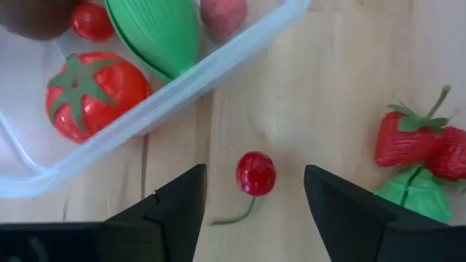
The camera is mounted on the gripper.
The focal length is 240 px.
**To grab the red tomato at (92, 92) from the side while staying clear of the small red cherry at (255, 175), approach from its right or left side, camera's view?**
Left.

**Suppose the small red cherry at (255, 175) and the red tomato at (92, 92) swapped positions. From the camera's view, which side of the red tomato at (92, 92) would the small red cherry at (255, 175) sit on, left or right?**
Left.

**Ranked by vertical place in the image, with rank 1 nearest the top edge, which of the red tomato at (92, 92) or the small red cherry at (255, 175) has the higher-numbered rank?**
The small red cherry.

**Zoomed in at the top of this image and scrolling down, which of the red tomato at (92, 92) or the small red cherry at (255, 175) comes into view first?**
The red tomato.

